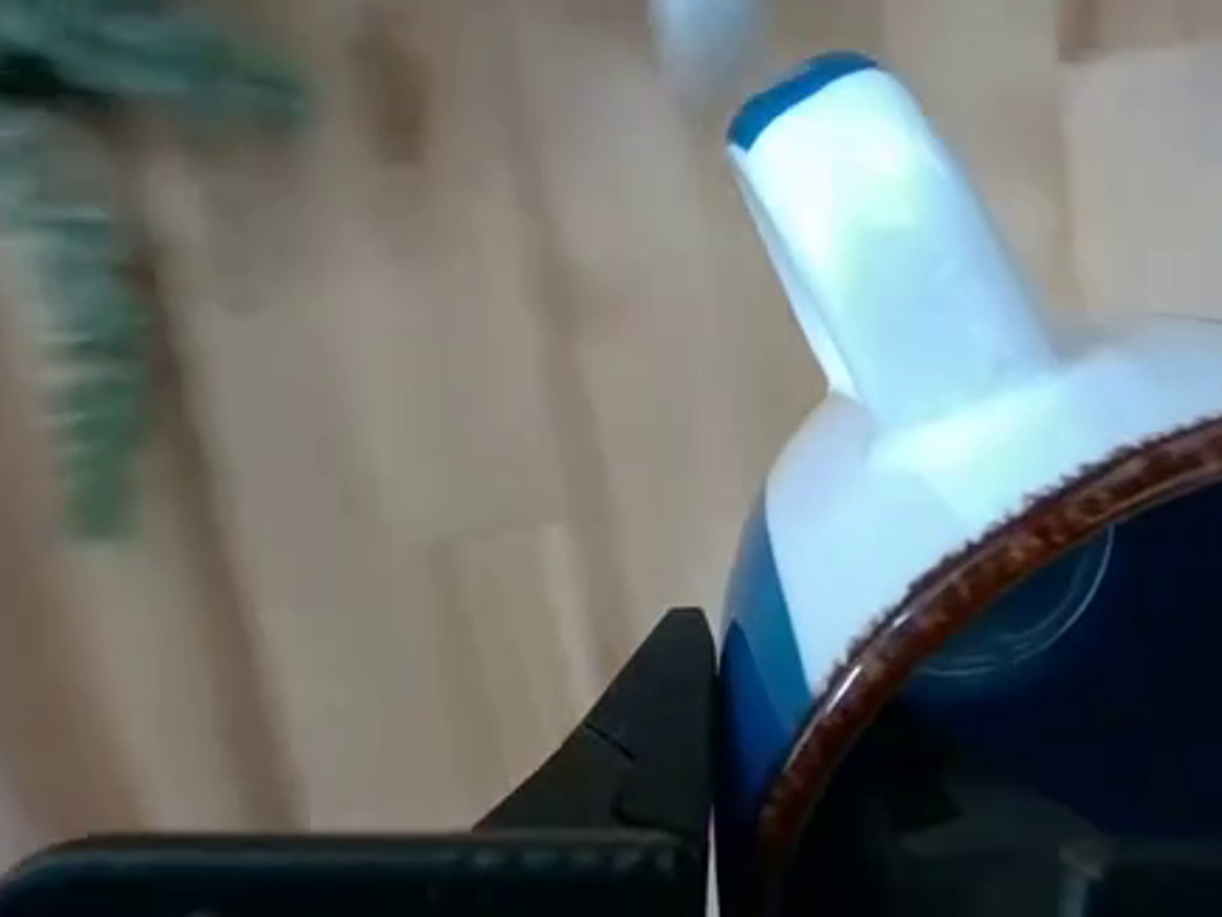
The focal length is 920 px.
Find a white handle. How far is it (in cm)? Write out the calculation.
Location: (912, 303)
Endpoints: (789, 76), (966, 404)
Span in the image = sqrt((966 - 789)^2 + (404 - 76)^2) = 373 px
Actual span ≈ 3.2 cm
Distance from the camera = focal length * actual span / span in the image = 920 * 3.2 / 373 = 7.9 cm
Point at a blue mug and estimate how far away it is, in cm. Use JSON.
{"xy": [1155, 540], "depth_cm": 11.0}
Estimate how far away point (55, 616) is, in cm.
23.9
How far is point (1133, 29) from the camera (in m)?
0.204
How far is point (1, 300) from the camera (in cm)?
22.5
